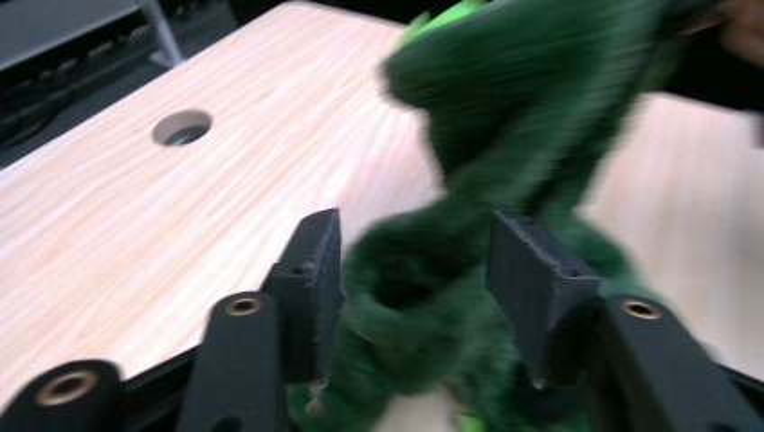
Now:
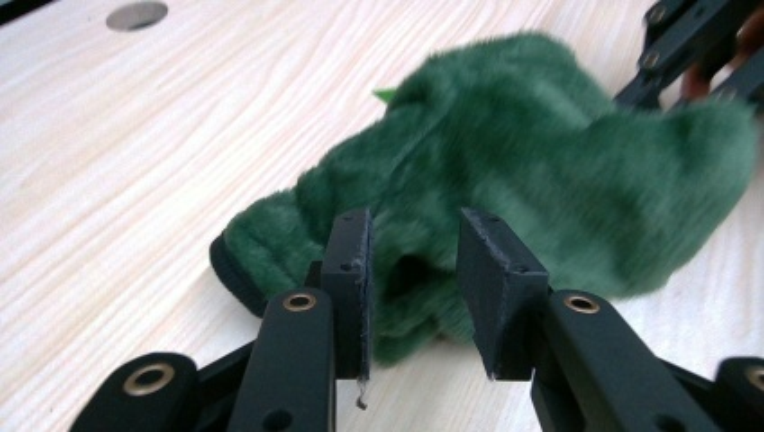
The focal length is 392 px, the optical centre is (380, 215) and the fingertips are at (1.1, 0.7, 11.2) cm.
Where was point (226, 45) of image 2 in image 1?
[271, 165]
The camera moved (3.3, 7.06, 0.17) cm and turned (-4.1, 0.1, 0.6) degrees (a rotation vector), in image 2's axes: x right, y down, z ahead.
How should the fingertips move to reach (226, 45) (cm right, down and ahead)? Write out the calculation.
In image 1: (271, 165)
Lens distortion: small
Without the rotation = (271, 165) rotated by (4.1, -0.1, -0.6) degrees = (268, 137)
Disparity in y = 137 - 45 = 92 px
Pixels from centre = 137 - 215 = -78 px
Depth = (focal length · move down - pixels from centre · move ahead) / disparity = (392 · 7.06 - (-78) · 0.17) / 92 = (2767.52 - (-13.26)) / 92 = 2780.78 / 92 = 30.2 cm
Right of the camera ≈ -12.0 cm
Down from the camera ≈ -13.2 cm
From the fingertips = (right, down, depth) - fingertips = (-12.0, -13.2, 30.2) - (1.1, 0.7, 11.2) = (-13.1, -13.9, 19.0) cm
Would closing now pinch that exact spot? no
